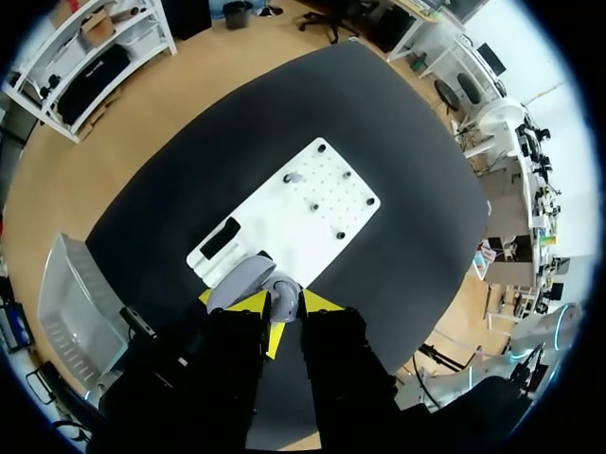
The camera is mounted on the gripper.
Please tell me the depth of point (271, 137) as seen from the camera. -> 315 millimeters.
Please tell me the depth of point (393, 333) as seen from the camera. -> 320 millimeters.
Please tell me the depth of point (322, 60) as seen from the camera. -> 351 millimeters.
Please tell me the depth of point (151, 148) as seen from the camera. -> 996 millimeters.
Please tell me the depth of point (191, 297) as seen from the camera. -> 274 millimeters.
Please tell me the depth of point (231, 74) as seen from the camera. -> 1110 millimeters.
